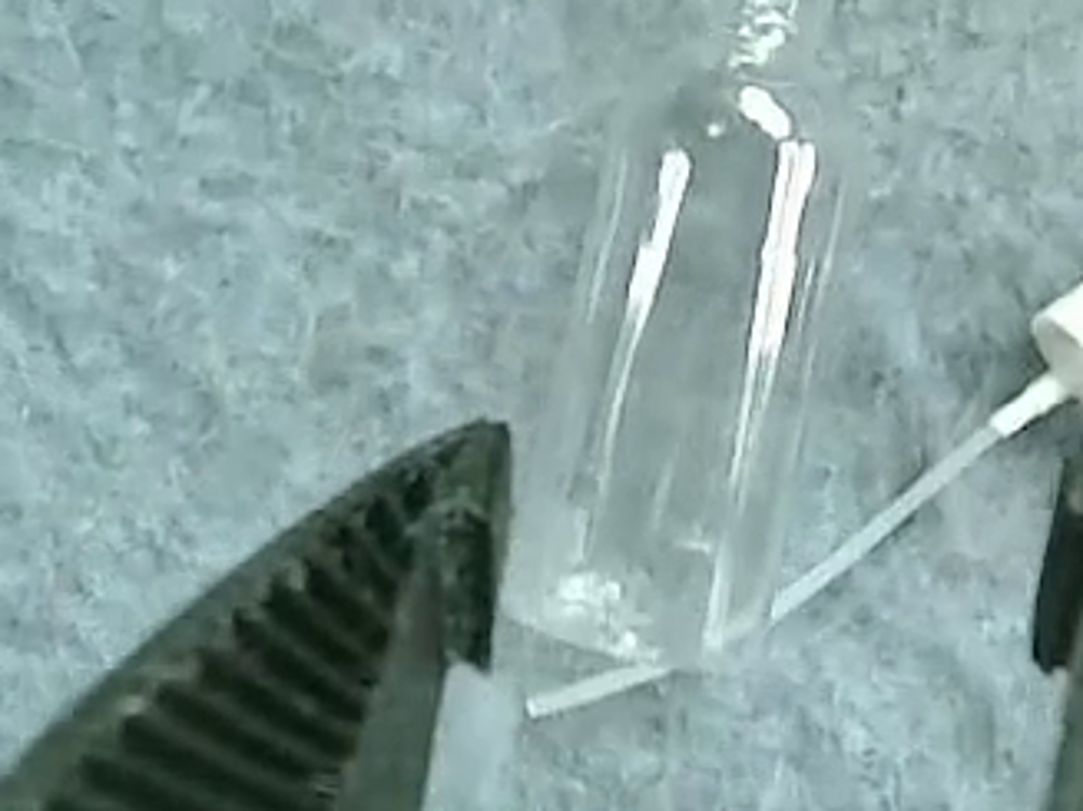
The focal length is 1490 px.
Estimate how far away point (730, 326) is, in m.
0.257
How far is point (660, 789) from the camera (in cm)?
24.6
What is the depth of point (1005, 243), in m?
0.264
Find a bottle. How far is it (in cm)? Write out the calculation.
Pixel: (650, 491)
Edge pixels: (623, 660), (742, 2)
Apparent size = sqrt((742 - 623)^2 + (660 - 2)^2) = 669 px
Actual size ≈ 11.4 cm
Distance = focal length * actual size / apparent size = 1490 * 11.4 / 669 = 25.4 cm
